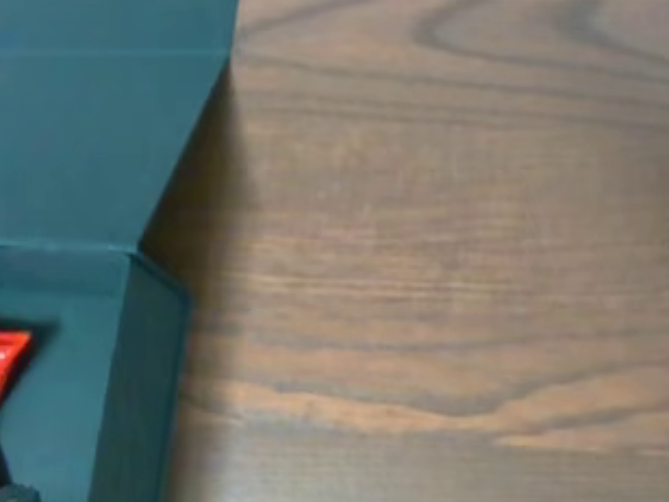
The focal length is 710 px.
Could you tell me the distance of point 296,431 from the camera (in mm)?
391

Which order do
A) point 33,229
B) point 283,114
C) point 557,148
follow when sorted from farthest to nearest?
point 283,114 → point 557,148 → point 33,229

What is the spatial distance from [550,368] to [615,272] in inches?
2.66

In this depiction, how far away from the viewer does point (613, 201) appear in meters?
0.406

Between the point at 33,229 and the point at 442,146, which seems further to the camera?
the point at 442,146

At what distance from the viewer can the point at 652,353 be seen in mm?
375

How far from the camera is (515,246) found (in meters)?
0.406

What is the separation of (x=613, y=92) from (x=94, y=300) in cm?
34.1

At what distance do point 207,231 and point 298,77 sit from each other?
118 mm

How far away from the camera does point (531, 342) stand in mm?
387

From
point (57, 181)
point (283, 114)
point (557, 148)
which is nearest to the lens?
point (57, 181)

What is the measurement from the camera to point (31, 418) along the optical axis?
41.4cm

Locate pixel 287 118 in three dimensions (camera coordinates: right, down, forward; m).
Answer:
(-0.029, -0.084, 0.457)

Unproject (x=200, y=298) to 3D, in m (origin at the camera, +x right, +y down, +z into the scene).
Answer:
(-0.079, 0.029, 0.426)

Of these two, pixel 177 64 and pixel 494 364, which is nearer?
pixel 494 364

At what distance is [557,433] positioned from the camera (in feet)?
1.210

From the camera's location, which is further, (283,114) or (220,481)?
(283,114)

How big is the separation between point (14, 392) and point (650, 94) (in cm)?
42.2

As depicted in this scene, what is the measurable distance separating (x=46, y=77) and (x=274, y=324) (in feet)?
0.746

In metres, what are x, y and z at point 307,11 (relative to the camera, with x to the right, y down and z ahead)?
(-0.017, -0.160, 0.482)

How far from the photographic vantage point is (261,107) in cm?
46.2

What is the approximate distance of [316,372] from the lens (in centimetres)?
40.0

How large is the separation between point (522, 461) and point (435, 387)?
6.1 cm
